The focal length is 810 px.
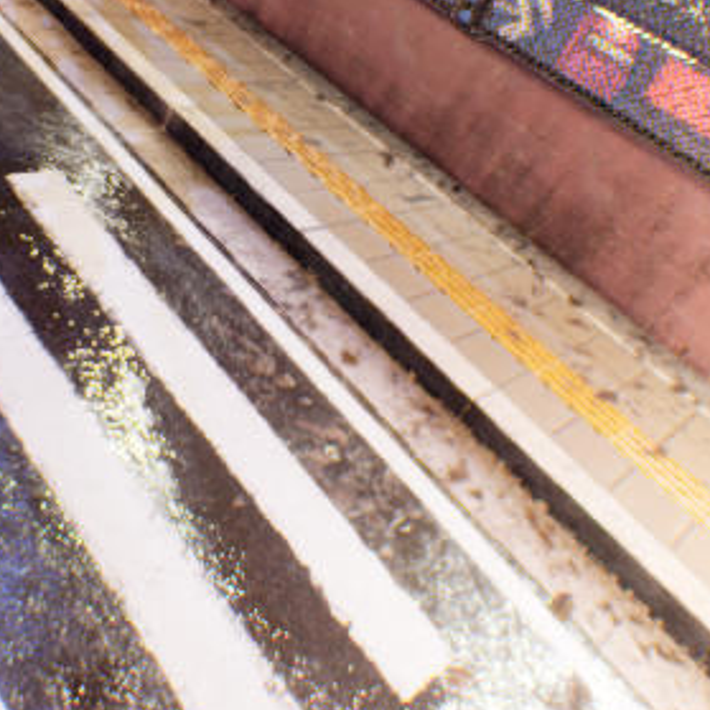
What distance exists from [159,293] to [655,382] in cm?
313

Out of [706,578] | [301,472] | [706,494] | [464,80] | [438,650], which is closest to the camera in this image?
[438,650]

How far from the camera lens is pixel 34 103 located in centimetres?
492

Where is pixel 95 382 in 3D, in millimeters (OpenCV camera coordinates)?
(-1139, 111, 3548)

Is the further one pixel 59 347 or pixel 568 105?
pixel 568 105

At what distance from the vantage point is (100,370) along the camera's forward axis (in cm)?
361

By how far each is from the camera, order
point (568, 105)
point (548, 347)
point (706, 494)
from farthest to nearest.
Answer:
point (568, 105) > point (548, 347) > point (706, 494)

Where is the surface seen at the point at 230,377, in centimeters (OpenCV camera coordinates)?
(-61, 9, 398)

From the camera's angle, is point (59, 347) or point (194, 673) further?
point (59, 347)

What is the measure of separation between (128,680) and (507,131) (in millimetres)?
4556

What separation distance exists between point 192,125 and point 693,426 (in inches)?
140

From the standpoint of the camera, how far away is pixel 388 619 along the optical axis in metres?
3.47

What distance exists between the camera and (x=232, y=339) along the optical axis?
419 cm

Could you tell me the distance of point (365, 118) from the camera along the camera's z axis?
260 inches

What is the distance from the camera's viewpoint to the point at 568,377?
197 inches

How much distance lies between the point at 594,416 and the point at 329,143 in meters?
2.63

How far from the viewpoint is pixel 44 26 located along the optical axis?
226 inches

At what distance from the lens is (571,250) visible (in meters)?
5.96

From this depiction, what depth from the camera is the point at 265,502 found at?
356 cm

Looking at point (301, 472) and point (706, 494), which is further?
point (706, 494)

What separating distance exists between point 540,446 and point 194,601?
2.01 m

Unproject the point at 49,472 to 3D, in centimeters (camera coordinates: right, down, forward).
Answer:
(-117, 43, 314)

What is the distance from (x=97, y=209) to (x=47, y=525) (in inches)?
80.4
